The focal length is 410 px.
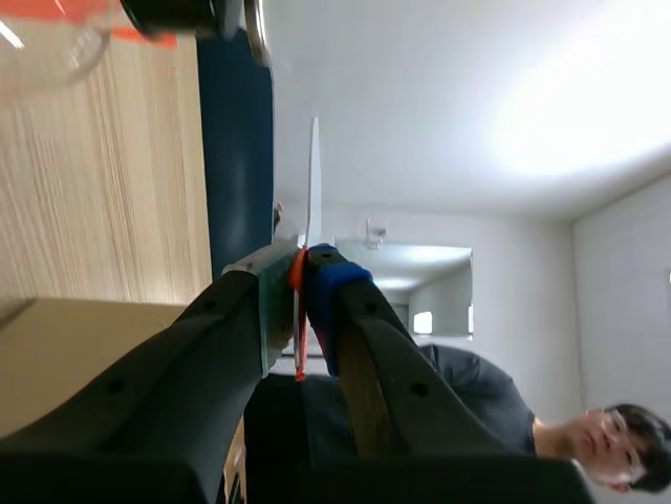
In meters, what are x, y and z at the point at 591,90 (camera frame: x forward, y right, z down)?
(1.503, 0.928, -0.589)

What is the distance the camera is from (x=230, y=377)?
87 mm

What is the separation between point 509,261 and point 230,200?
2.557m

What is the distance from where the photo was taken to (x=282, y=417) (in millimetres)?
992

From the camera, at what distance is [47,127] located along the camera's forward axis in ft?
0.789

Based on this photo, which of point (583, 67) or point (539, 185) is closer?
point (583, 67)

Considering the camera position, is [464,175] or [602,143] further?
[464,175]

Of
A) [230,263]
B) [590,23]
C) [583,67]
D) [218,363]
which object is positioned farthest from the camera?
[583,67]

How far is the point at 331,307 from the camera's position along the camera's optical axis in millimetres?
102

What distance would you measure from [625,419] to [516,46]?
3.676 feet

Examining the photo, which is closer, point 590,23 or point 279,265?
point 279,265

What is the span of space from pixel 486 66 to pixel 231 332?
5.175 feet

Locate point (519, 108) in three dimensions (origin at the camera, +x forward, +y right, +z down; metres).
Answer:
(1.640, 0.716, -0.568)

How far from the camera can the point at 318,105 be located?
1.712 metres

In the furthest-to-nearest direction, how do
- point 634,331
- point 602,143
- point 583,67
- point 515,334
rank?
1. point 515,334
2. point 634,331
3. point 602,143
4. point 583,67

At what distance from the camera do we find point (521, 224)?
2.835 meters

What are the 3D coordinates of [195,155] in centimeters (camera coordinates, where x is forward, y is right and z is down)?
(49.3, -17.6, -11.3)

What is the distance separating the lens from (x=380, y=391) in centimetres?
6.8

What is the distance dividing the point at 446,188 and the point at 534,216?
2.595ft

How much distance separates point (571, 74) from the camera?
1.423 meters

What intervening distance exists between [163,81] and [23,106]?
0.186 meters

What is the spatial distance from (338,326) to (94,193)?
26.7cm

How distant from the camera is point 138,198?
0.359 m
